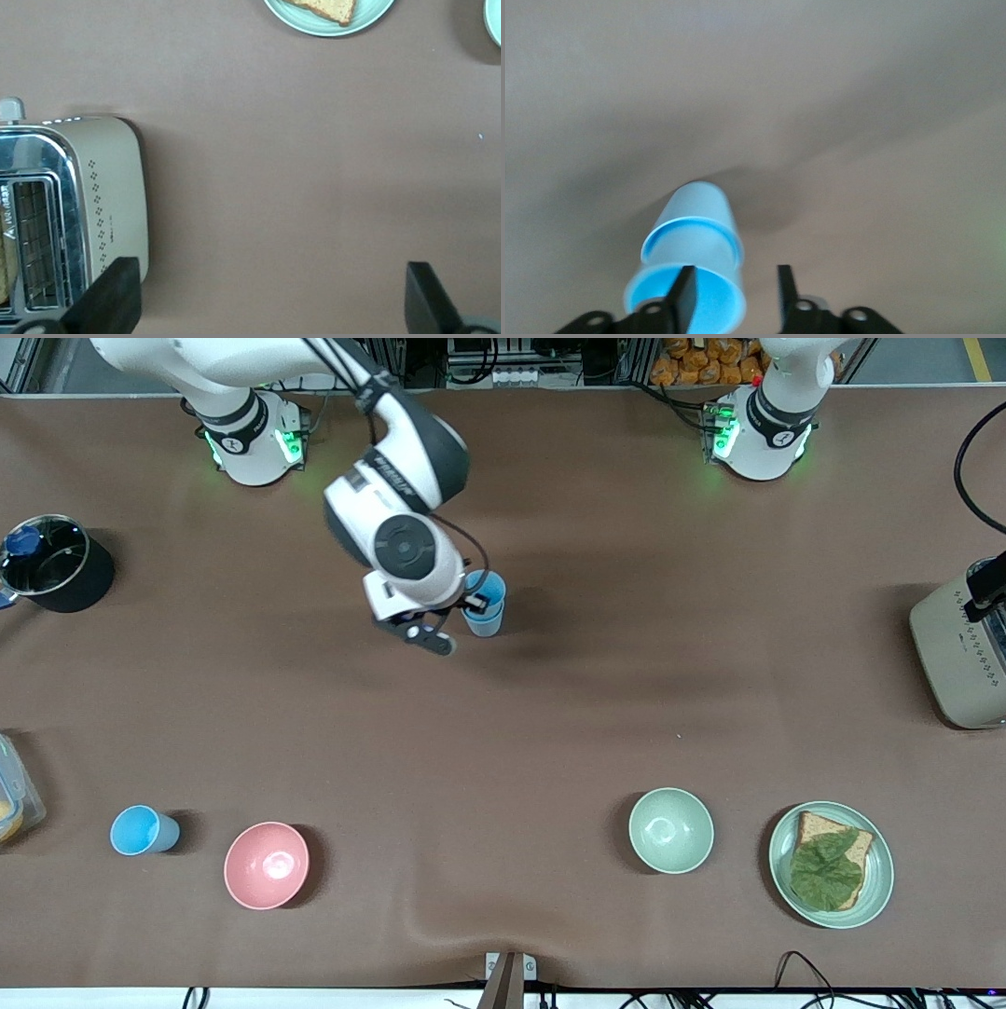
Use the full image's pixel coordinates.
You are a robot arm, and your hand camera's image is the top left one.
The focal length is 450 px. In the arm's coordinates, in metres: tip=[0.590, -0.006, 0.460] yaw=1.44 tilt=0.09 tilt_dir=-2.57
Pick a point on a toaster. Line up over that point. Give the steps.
Toaster: at (99, 191)
Spot straight below the gripper: (314, 153)
Gap right in the image ~ -0.237 m
Gap up in the image ~ -0.027 m
Image right, in the arm's axes = (cos(yaw), sin(yaw)) = (cos(1.44), sin(1.44)) = (0.130, 0.991)
Image up, in the arm's axes = (-sin(yaw), cos(yaw)) = (-0.991, 0.130)
Move = gap right * image right + gap up * image up = -0.237 * (0.130, 0.991) + (-0.027) * (-0.991, 0.130) = (-0.004, -0.238) m
New position = tip + move = (0.590, -0.006) + (-0.004, -0.238) = (0.586, -0.244) m
Distance to move = sqrt((-0.004)**2 + (-0.238)**2) = 0.238 m
Lined up already (within 0.02 m)? 0.238 >= 0.02, so no
